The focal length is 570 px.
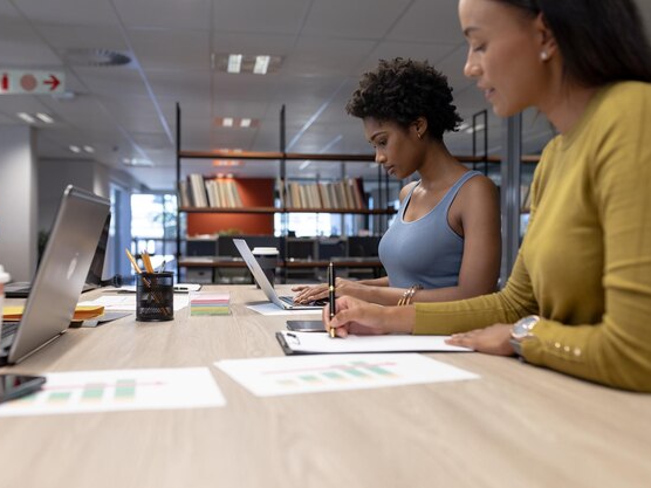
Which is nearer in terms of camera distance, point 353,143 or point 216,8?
point 216,8

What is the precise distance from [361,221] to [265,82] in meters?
8.62

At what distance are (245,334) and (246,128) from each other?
23.2 feet

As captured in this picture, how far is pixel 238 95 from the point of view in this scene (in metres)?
6.17

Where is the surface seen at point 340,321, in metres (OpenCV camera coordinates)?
(0.03, 0.15, 1.08)

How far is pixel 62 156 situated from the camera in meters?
10.6

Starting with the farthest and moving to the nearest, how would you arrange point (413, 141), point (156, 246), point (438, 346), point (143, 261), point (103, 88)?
point (156, 246)
point (103, 88)
point (413, 141)
point (143, 261)
point (438, 346)

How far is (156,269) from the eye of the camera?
5.37 feet

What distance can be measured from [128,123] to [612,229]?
7.66 metres

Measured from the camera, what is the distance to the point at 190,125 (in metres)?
7.84

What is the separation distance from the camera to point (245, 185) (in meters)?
13.9

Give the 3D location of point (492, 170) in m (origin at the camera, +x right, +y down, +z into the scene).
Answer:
(1.75, -0.77, 6.04)

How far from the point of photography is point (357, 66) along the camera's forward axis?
5152 mm

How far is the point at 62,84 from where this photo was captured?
17.4 ft

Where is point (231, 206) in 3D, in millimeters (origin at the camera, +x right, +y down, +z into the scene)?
(-848, -337, 5128)

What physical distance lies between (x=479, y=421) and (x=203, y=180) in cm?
477

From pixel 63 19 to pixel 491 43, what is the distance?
4026 mm

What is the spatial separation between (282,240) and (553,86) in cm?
449

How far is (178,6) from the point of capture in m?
3.86

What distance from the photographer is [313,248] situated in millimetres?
6510

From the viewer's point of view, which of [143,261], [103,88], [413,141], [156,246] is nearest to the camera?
[143,261]

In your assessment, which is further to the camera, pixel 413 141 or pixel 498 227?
pixel 413 141
